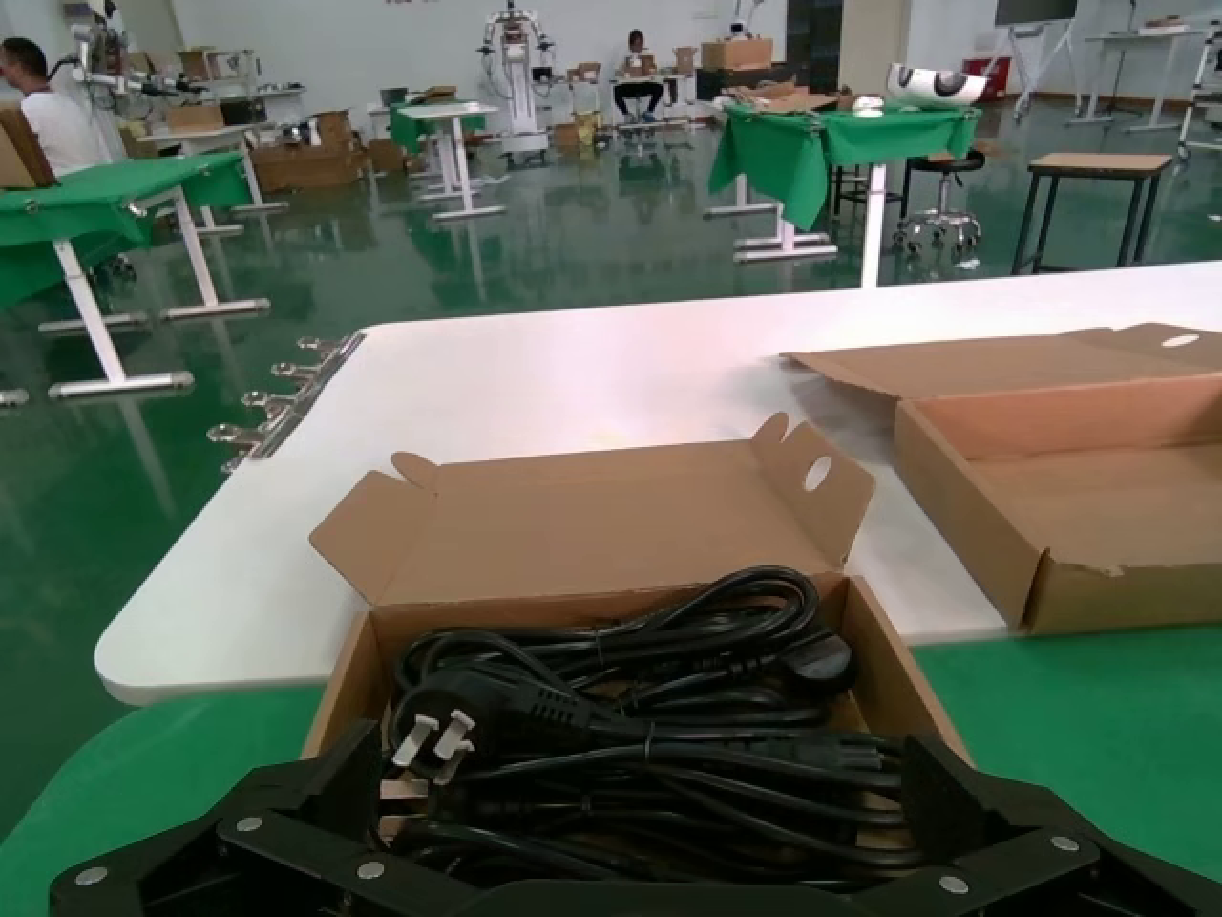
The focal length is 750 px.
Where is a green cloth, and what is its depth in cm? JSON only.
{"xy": [783, 153], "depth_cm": 272.7}
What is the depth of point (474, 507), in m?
0.510
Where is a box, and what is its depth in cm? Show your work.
Pixel: (739, 52)
Edges: (701, 54), (772, 54)
Span in pixels = 772 - 701 = 71 px
Physical span ≈ 39.6 cm
Depth = focal length × physical span / span in pixels = 750 × 39.6 / 71 = 418.3 cm
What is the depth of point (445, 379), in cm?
76.3
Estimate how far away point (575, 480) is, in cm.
54.6
